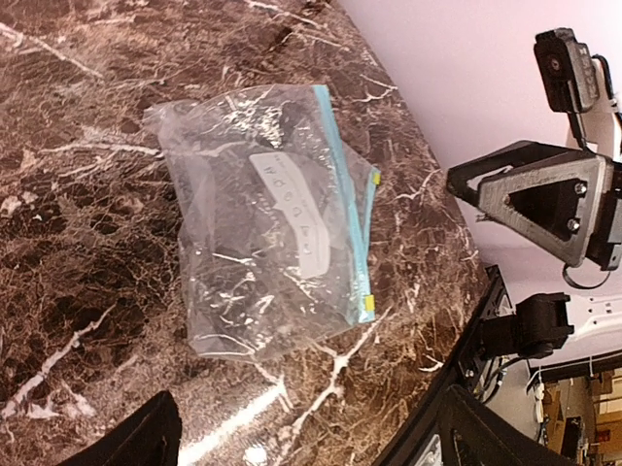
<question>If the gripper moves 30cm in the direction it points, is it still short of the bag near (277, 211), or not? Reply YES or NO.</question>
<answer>NO</answer>
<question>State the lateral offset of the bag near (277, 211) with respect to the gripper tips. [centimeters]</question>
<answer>2.1cm left, roughly.</answer>
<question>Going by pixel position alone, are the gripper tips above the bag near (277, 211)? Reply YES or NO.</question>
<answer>NO.</answer>
